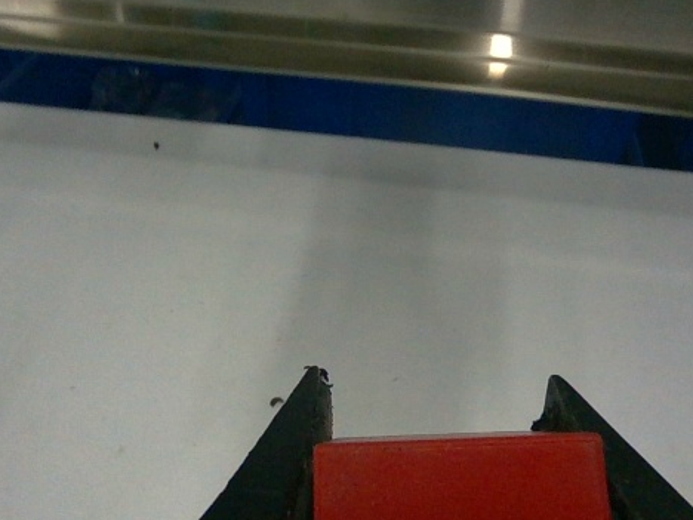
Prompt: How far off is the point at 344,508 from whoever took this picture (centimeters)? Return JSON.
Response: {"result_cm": 6.9}

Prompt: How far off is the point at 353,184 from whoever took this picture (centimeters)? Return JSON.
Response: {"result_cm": 37.6}

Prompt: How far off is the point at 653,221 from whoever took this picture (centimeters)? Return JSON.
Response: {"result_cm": 34.9}

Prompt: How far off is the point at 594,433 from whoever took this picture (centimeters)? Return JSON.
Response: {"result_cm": 7.3}

